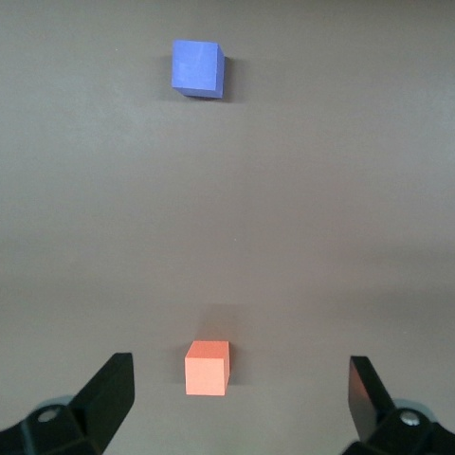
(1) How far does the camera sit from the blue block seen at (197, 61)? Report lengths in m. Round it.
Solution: Looks like 0.48 metres.
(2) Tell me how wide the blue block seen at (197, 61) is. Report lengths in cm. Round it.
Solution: 7 centimetres or so.
